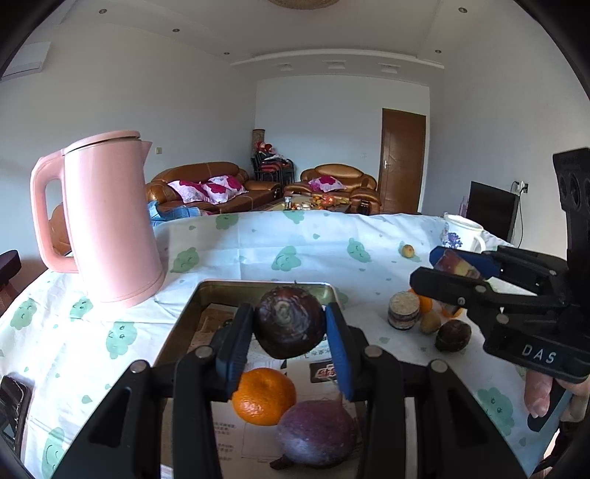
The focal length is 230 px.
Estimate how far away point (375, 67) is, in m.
2.748
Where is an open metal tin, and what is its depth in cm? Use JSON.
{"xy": [207, 294], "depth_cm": 24.5}
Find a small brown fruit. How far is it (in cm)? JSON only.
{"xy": [430, 322], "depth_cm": 21.6}
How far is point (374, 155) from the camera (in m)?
3.802
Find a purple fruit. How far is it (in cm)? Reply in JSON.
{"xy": [318, 432], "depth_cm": 9.3}
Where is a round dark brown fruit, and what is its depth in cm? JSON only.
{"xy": [287, 314], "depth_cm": 11.1}
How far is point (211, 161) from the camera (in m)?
3.294
